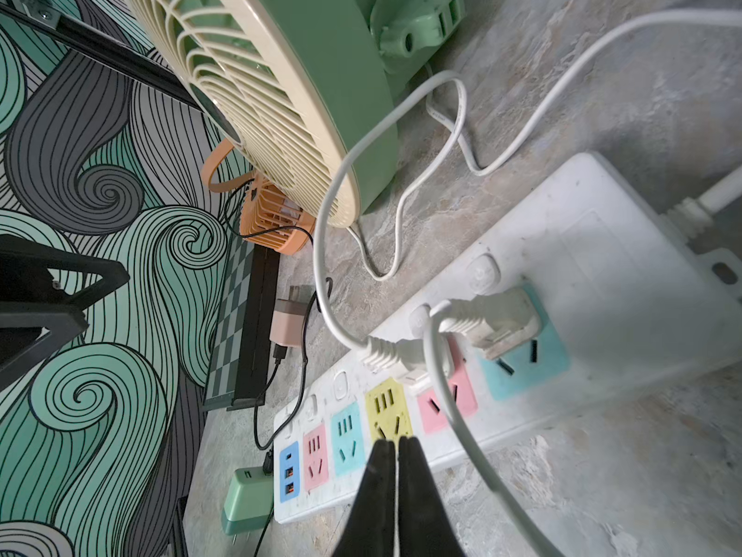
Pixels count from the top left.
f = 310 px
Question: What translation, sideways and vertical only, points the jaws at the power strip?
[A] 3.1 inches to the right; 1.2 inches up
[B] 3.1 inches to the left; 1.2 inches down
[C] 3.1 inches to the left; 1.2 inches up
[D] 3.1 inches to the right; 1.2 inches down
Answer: A

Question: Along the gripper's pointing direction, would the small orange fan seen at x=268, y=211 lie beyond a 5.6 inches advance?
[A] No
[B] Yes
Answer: B

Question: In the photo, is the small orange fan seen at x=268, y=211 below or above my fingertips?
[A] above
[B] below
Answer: A

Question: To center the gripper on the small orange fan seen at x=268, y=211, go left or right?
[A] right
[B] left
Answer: B

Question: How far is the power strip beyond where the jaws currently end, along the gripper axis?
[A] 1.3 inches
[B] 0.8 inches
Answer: B

